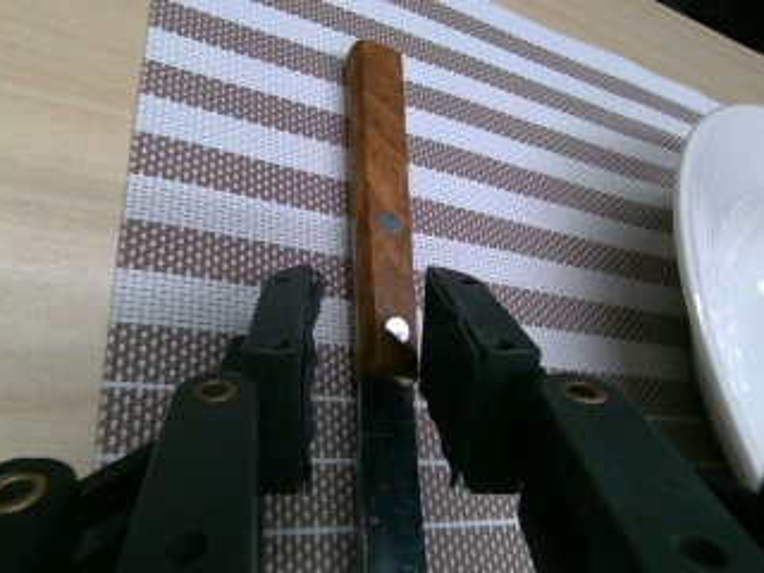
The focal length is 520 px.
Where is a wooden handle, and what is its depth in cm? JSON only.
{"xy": [378, 144], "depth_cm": 12.1}
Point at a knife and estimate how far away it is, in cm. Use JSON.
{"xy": [387, 509], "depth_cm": 8.5}
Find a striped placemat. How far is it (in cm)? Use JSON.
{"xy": [550, 127], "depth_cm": 18.7}
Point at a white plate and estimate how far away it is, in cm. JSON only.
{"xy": [753, 204], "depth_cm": 17.1}
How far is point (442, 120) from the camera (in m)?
0.162
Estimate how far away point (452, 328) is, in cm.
8.4
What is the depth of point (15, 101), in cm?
10.7
